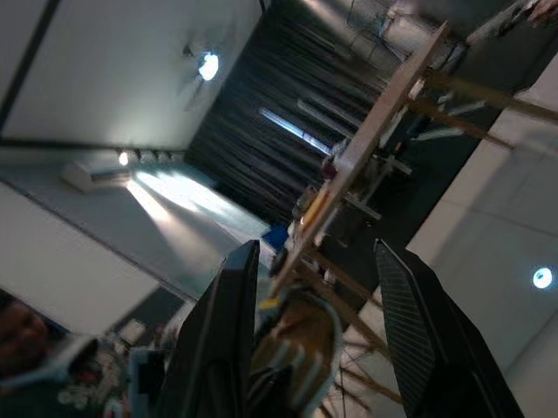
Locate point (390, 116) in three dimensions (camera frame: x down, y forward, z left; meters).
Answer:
(-0.273, 1.105, -0.350)

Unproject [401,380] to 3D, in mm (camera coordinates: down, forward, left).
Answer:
(44, 87, -31)

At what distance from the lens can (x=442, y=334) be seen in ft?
0.231

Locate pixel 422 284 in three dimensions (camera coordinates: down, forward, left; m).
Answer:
(0.019, 0.083, -0.034)

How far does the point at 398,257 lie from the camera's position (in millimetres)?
94

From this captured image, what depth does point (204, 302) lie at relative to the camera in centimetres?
8.4

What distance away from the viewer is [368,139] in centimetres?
119.7

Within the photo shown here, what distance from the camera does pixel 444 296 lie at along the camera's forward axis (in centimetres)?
8.1

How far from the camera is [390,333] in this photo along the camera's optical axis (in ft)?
0.310

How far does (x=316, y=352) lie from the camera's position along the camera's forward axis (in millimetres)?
1170

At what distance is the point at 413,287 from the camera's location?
0.082 metres

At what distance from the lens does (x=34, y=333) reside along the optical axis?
94.4 cm
